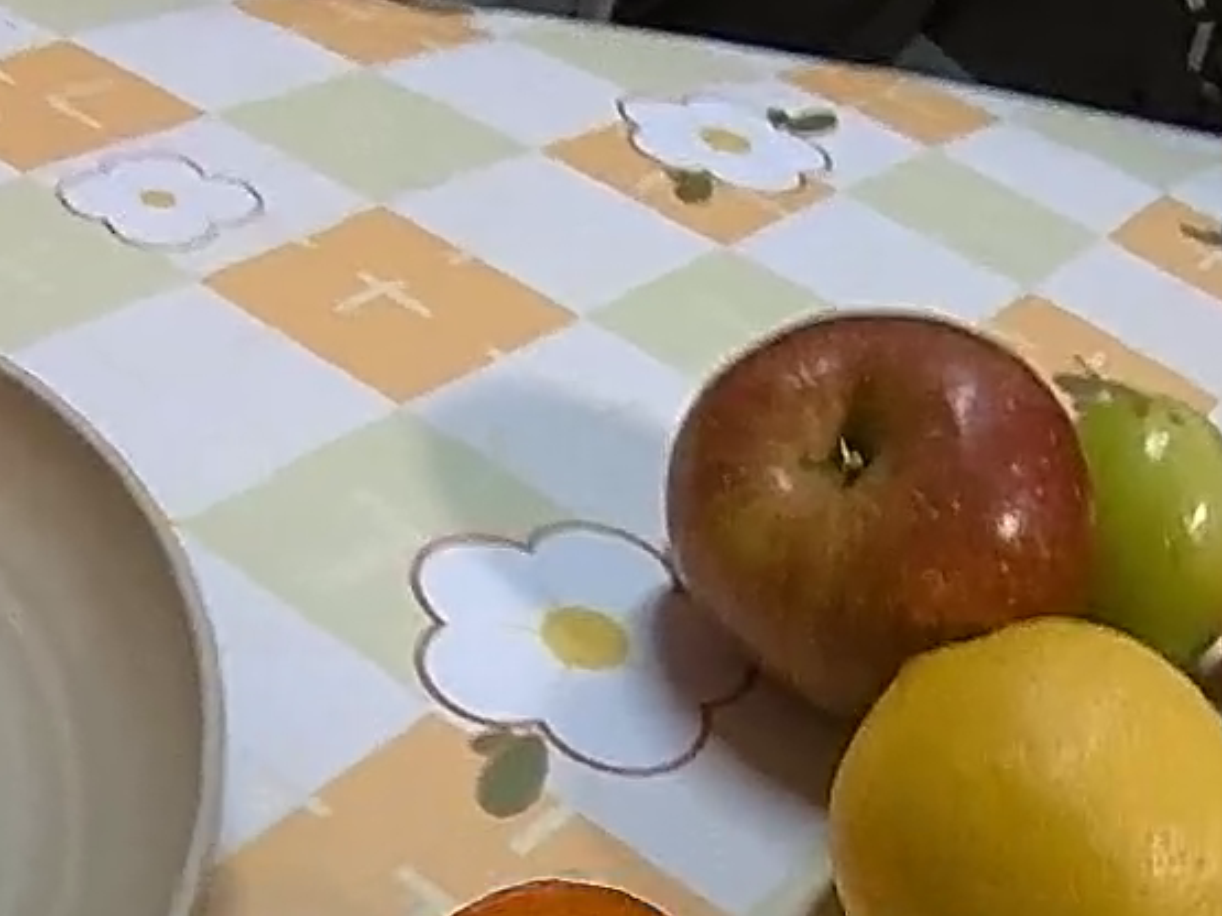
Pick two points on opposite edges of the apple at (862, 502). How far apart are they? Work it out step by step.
Actual size ≈ 6.3 cm
Opposite edges: (682, 587), (1063, 409)
Apparent size = √((1063 − 682)² + (587 − 409)²) = 421 px
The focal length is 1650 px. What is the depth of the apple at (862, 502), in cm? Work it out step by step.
Distance = focal length × actual size ÷ apparent size = 1650 × 6.3 ÷ 421 = 24.7 cm
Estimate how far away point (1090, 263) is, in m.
0.42
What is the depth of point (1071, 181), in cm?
45.7
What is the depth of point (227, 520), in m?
0.27
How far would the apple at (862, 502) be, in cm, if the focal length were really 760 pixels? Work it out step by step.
Distance = focal length × actual size ÷ apparent size = 760 × 6.3 ÷ 421 = 11.4 cm
